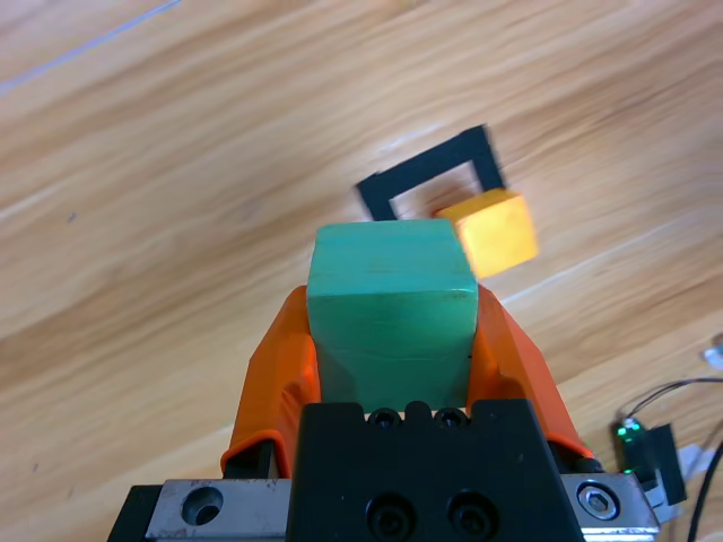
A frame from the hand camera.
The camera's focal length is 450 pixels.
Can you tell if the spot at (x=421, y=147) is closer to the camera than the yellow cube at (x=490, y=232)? No.
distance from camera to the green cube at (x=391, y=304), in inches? It's roughly 4.7 inches from the lens.
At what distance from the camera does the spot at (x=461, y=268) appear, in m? Its depth is about 0.124 metres.
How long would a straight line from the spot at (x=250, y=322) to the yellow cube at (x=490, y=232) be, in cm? I'd say 18.8 centimetres.
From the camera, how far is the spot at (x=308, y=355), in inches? 4.6 inches, roughly.
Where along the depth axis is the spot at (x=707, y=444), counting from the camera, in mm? It's roughly 398 millimetres from the lens.
